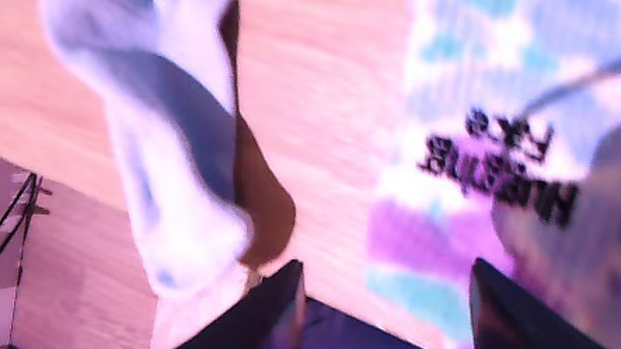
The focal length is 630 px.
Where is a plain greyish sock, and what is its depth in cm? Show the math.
Location: (132, 20)
Edge pixels: (54, 51), (225, 52)
Size in pixels = √((225 − 54)² + (52 − 51)²) = 171 px
True size ≈ 6.4 cm
Depth = focal length × true size / size in pixels = 630 × 6.4 / 171 = 23.6 cm
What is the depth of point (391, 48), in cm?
22.6
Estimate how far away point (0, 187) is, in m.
1.383
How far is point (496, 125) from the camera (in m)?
0.191
